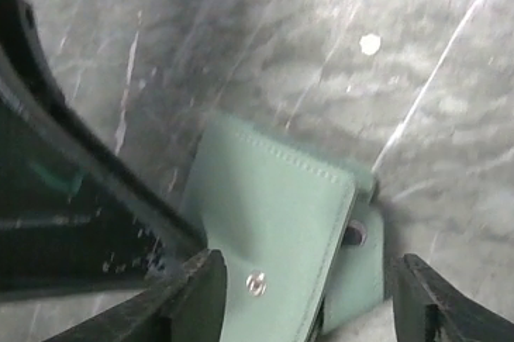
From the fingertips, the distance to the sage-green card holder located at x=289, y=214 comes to 54 mm.
